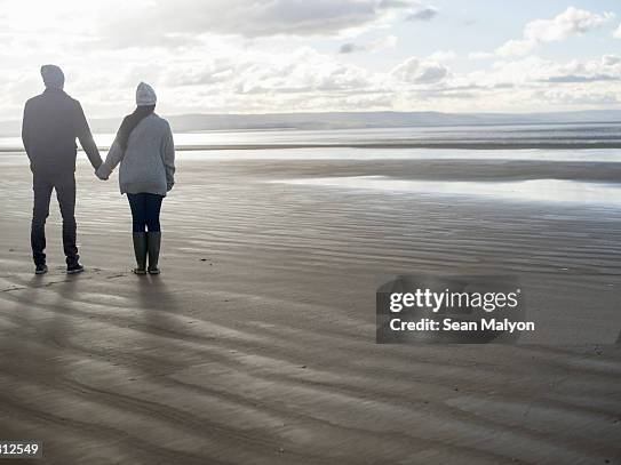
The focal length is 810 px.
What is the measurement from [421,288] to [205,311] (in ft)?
5.80

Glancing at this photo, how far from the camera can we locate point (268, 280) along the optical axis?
6591 mm

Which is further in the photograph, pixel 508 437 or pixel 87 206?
pixel 87 206

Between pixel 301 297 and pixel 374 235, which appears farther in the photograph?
pixel 374 235

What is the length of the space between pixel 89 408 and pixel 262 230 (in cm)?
656

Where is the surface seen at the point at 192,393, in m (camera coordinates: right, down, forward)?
(-0.54, 0.74, 3.70)

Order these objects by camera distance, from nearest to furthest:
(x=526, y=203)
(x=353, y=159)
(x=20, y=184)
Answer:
(x=526, y=203) < (x=20, y=184) < (x=353, y=159)

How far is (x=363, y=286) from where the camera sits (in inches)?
251

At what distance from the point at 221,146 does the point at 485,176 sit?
3954 centimetres

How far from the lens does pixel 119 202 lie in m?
14.3

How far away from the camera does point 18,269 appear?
7.28 meters

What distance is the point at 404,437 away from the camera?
3145 millimetres

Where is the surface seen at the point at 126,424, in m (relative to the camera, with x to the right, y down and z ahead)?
(-0.75, 0.78, 3.30)

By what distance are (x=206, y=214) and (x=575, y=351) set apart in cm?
832

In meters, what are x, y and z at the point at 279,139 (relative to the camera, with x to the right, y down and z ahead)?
(-2.86, -8.58, 75.14)

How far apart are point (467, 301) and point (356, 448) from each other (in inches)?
114

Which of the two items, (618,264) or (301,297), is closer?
(301,297)

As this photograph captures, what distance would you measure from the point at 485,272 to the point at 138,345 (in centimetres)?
340

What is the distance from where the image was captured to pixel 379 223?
10567 millimetres

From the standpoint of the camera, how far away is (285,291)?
612cm

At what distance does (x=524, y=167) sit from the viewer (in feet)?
79.1

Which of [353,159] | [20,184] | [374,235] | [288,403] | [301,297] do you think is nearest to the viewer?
[288,403]

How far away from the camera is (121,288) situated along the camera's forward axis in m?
6.31
